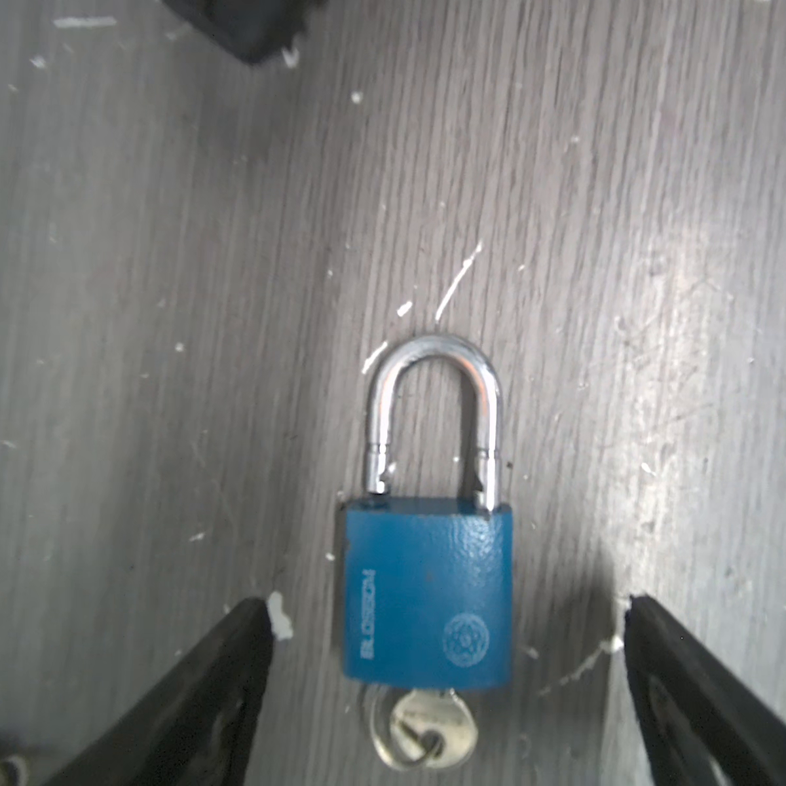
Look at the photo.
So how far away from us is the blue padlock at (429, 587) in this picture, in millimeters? roughly 94 millimeters
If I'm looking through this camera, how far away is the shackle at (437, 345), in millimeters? roughly 106 millimeters
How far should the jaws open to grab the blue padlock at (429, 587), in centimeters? roughly 3.6 centimeters
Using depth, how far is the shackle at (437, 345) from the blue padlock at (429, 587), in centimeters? roughly 5.1 centimeters
